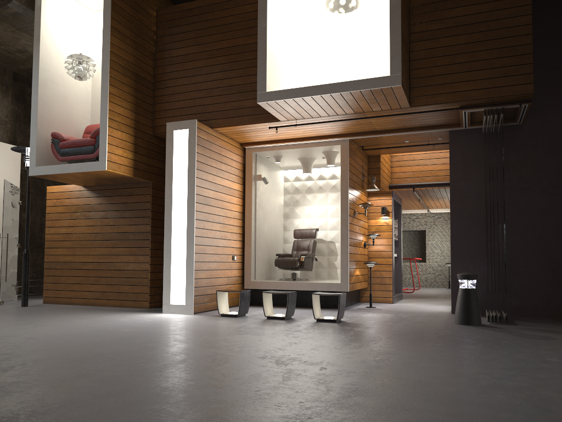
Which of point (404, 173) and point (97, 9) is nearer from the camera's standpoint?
point (97, 9)

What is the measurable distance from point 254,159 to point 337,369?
6236mm

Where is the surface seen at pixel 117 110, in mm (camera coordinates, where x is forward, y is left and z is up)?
(7749, 2611, 1984)

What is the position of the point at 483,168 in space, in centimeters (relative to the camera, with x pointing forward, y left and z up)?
(768, -321, 105)

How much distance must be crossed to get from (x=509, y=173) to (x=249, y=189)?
14.8ft

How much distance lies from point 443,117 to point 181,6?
491 centimetres

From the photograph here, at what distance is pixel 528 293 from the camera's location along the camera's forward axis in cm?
758

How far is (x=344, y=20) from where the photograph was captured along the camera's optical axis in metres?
8.27

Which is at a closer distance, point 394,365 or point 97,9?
point 394,365

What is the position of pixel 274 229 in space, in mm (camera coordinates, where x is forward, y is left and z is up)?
(10280, 133, 114)

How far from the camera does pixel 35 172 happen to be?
316 inches

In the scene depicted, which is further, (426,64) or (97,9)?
(97,9)

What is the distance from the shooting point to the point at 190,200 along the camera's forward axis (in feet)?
25.2

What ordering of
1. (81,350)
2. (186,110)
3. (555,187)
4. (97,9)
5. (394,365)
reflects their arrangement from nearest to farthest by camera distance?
1. (394,365)
2. (81,350)
3. (555,187)
4. (186,110)
5. (97,9)

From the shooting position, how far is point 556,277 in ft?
24.4

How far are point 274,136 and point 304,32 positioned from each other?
185 centimetres

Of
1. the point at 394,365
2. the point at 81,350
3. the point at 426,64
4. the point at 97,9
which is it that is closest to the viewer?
the point at 394,365

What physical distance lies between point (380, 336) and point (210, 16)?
6.11 meters

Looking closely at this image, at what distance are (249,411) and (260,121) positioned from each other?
591 centimetres

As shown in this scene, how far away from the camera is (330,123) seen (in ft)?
25.8

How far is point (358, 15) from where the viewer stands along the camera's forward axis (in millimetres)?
8182

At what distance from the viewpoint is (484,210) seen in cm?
743

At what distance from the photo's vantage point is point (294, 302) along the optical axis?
23.5 feet
